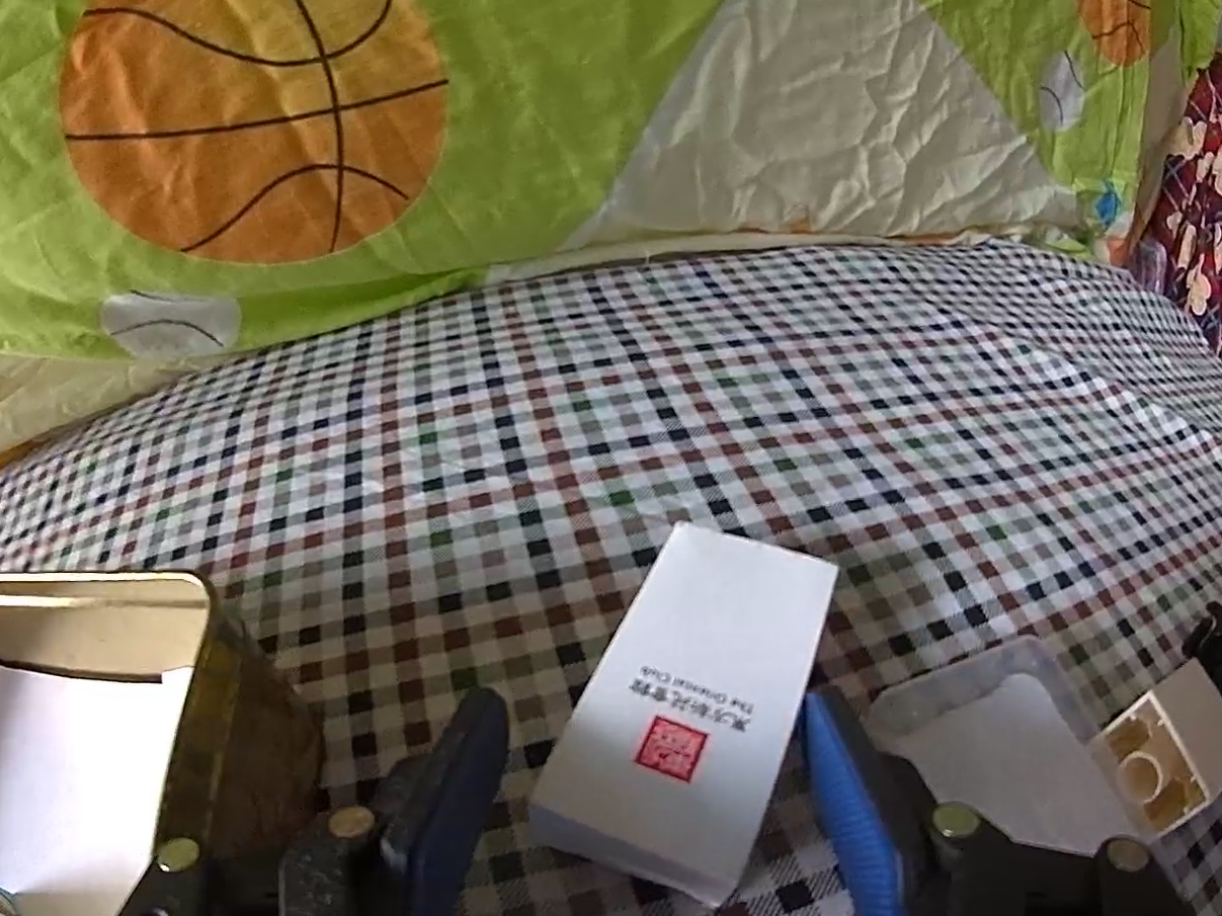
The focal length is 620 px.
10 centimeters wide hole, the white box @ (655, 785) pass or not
Yes.

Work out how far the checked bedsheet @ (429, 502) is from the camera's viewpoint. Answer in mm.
185 millimeters.

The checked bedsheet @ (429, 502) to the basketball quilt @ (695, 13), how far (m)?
0.231 meters.

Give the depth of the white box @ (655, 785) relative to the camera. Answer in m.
0.104 meters.

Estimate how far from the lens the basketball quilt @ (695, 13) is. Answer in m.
0.192 meters.

